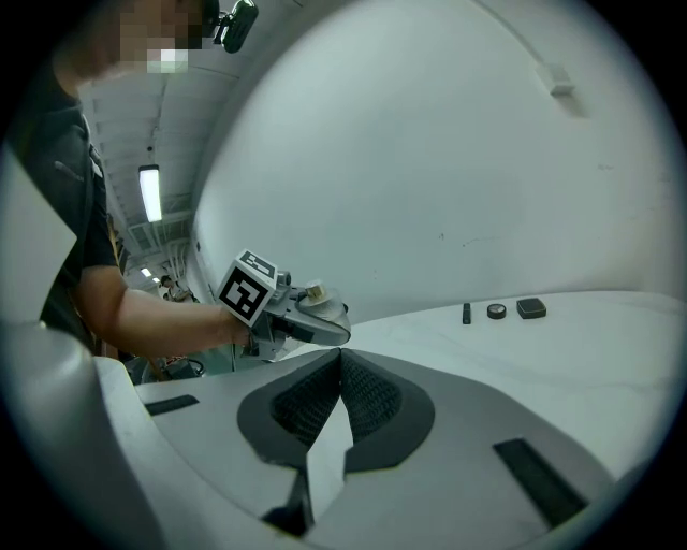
The spot at column 405, row 309 — depth?
a. 392 millimeters
b. 770 millimeters
c. 550 millimeters
d. 280 millimeters
c
Determine the distance from the spot at column 470, row 218 to the spot at column 306, row 277.
a. 1319 millimeters
b. 695 millimeters
b
Distance of the spot at column 252, row 161 from camera < 400 millimeters?
a. Yes
b. No
b
how far away is the spot at column 231, row 308 from the camera in this shot
a. 103 millimeters
b. 35 millimeters
c. 176 millimeters
d. 60 millimeters
c
